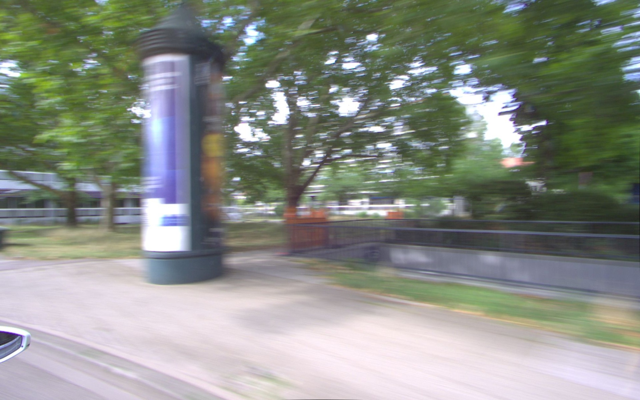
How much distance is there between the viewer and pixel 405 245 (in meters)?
11.6

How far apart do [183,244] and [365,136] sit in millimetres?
15433

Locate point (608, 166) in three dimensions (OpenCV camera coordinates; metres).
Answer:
(16.51, -2.16, 18.73)

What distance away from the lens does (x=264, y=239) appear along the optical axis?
1495 cm

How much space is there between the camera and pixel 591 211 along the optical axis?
29.1 ft

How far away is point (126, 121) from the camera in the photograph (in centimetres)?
739

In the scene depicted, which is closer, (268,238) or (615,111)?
(615,111)

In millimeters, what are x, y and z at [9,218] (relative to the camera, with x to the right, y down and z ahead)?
(-31015, 1147, 32602)

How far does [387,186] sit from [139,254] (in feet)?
82.7

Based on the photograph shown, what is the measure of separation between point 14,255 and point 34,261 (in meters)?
1.67

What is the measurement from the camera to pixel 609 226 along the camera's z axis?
8683 mm

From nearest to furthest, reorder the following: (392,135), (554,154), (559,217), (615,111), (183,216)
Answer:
(183,216) < (615,111) < (559,217) < (554,154) < (392,135)

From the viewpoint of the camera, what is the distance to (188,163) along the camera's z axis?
587 centimetres

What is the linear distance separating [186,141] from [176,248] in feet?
6.12

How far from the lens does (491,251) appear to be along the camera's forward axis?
1023cm

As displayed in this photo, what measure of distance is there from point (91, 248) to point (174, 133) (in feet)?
25.5

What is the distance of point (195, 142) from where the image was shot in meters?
5.90

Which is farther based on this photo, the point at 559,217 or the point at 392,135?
the point at 392,135

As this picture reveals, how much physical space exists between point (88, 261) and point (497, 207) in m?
11.9

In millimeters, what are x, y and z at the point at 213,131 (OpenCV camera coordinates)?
(-2033, -1372, 6240)

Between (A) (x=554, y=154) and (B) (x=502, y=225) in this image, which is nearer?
(B) (x=502, y=225)

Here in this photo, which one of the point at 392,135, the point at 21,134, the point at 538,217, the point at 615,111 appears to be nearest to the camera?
the point at 615,111

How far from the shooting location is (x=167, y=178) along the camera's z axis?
587 cm
